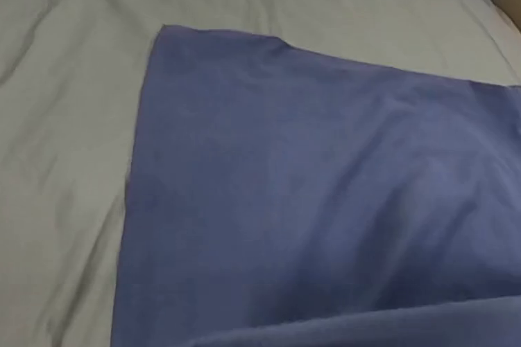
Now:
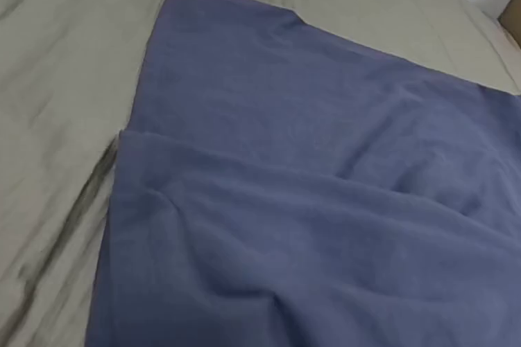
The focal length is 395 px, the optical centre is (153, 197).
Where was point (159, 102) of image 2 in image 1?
[156, 151]
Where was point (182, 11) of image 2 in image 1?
[172, 53]
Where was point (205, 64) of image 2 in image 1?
[198, 105]
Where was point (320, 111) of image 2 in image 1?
[310, 138]
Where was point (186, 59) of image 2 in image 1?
[179, 103]
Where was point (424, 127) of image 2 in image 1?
[416, 135]
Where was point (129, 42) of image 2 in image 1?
[124, 92]
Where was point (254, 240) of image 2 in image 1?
[251, 276]
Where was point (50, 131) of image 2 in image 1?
[60, 193]
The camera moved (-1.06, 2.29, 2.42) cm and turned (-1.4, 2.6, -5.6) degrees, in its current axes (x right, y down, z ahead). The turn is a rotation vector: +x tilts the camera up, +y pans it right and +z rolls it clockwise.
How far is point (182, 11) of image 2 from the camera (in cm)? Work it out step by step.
Same point in image 1: (172, 53)
Lens distortion: too large to triangulate
Depth ≈ 33.0 cm
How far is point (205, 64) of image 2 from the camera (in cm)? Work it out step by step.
Same point in image 1: (198, 105)
Lens distortion: too large to triangulate
Depth ≈ 29.0 cm
